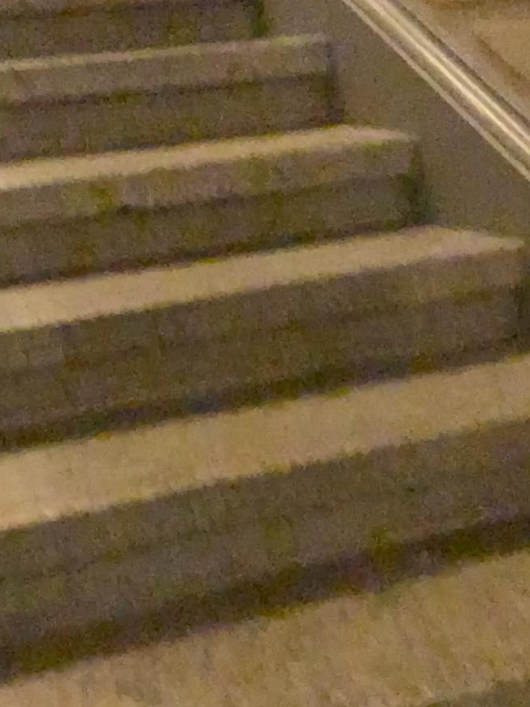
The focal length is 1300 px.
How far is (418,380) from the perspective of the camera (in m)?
1.77

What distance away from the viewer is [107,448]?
1.55 m

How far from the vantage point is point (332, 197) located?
7.44 ft

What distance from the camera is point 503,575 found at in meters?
1.49

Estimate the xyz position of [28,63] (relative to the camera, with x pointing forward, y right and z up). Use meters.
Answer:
(2.32, -0.41, 0.50)

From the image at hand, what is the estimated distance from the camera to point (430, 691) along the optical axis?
1.31 meters

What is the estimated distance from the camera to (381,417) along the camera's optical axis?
163cm

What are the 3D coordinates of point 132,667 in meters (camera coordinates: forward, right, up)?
(1.38, -0.14, -0.34)

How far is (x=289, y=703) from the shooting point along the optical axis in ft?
4.25

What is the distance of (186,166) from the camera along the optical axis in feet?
7.10

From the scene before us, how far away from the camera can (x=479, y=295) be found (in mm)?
1997
